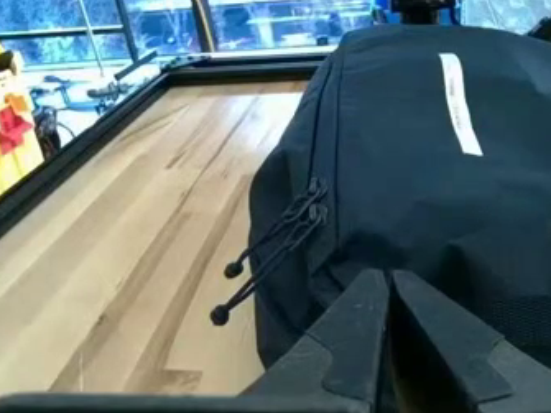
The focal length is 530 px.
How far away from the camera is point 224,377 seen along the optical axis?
318 millimetres

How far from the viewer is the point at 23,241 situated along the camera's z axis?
483mm

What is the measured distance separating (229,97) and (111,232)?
315 mm

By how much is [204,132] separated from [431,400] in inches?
23.12

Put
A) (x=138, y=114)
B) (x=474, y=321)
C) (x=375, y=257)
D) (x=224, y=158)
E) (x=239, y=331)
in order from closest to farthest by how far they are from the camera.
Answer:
(x=474, y=321) → (x=375, y=257) → (x=239, y=331) → (x=224, y=158) → (x=138, y=114)

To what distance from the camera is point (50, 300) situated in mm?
407

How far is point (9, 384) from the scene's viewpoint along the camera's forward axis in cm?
34.3

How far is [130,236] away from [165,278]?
7.5 cm

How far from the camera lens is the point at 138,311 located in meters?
0.381

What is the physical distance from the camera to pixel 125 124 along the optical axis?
0.708 meters

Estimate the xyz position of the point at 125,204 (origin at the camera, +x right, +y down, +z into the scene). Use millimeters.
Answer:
(-137, -2, 513)

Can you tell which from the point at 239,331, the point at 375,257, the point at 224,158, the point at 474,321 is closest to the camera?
the point at 474,321

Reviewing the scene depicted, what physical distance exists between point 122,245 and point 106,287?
5.3cm

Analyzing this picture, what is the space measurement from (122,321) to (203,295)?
0.056 metres

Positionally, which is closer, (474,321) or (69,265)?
(474,321)

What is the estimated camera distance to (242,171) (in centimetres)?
54.1

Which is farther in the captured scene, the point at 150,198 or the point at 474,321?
the point at 150,198

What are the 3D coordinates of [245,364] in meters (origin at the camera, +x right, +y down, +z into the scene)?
(-0.017, 0.095, 0.324)

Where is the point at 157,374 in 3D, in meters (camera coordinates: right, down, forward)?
(-0.070, 0.101, 0.329)

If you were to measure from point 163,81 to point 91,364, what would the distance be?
21.70 inches

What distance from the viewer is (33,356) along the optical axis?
361 mm

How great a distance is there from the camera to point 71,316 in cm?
38.7

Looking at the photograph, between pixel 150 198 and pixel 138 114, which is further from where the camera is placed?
pixel 138 114
